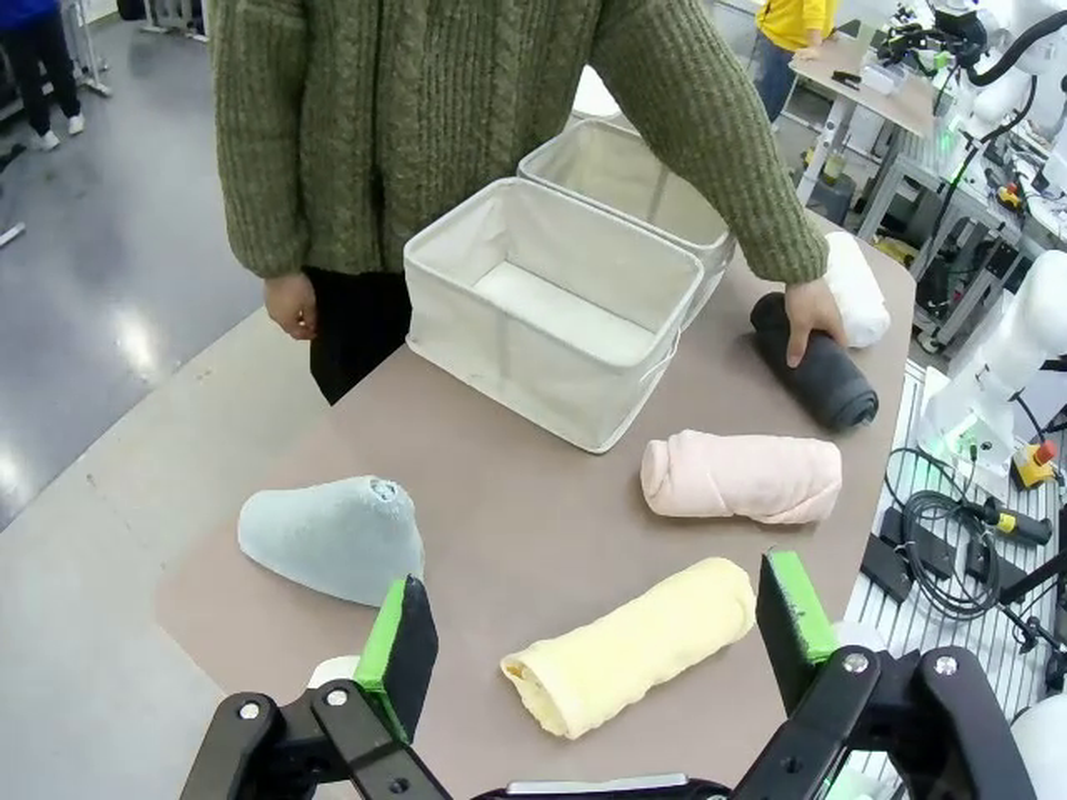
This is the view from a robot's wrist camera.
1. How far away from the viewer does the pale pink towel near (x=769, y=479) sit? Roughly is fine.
576 millimeters
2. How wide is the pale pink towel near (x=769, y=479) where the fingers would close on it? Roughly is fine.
80 millimeters
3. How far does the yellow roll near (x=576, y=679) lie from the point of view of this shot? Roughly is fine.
436 millimeters
